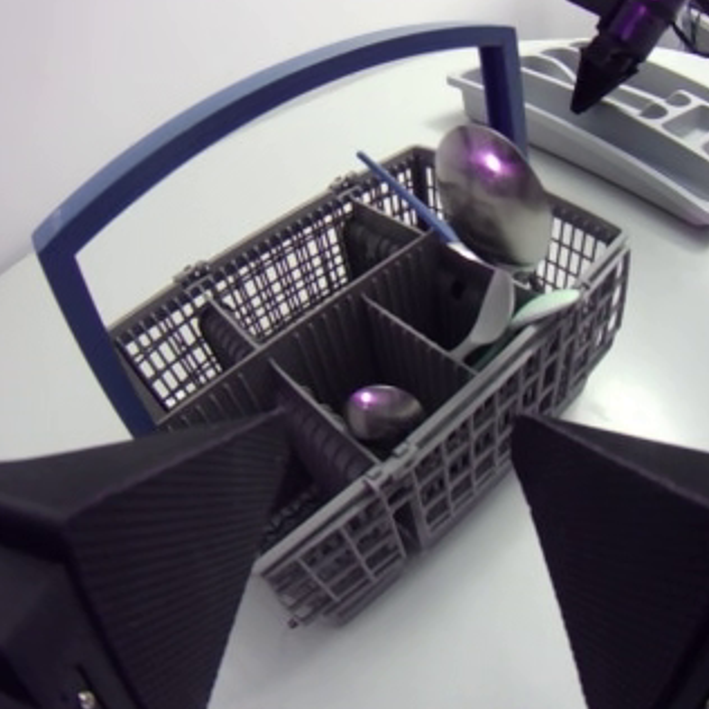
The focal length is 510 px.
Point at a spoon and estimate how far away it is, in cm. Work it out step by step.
Position in the image: (384, 413)
Endpoints: (355, 436), (407, 390)
Size in pixels = sqrt((407 - 355)^2 + (436 - 390)^2) = 69 px
Physical size: about 2.4 cm
Distance = focal length * physical size / size in pixels = 510 * 2.4 / 69 = 17.7 cm
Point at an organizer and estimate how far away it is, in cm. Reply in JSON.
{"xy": [328, 310], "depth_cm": 21.9}
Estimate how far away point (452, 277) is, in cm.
25.4
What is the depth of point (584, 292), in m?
0.206
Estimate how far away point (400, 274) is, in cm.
24.2
